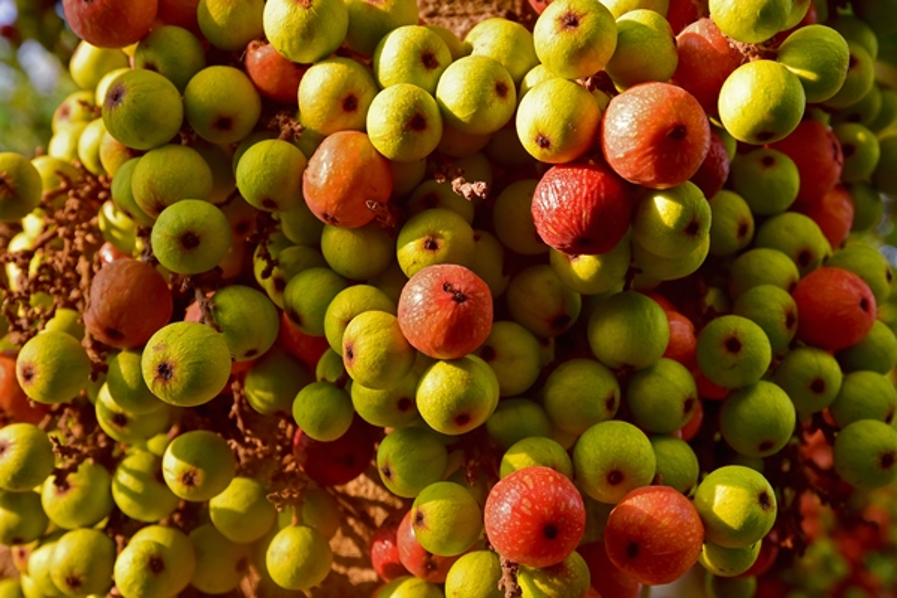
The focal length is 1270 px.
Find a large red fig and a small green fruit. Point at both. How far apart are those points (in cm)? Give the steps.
Large red fig: at (655, 135), depth: about 40.7 cm
Small green fruit: at (186, 364), depth: about 42.7 cm
Gap across the image: about 17.1 cm
Depth gap = 42.7 - 40.7 = 2.0 cm
Straight-line distance = sqrt(gap across the image^2 + depth gap^2) = sqrt(17.1^2 + 2.0^2) = 17.2 cm
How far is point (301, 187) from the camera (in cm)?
45.4
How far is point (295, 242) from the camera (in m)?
0.479
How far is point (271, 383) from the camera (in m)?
0.472
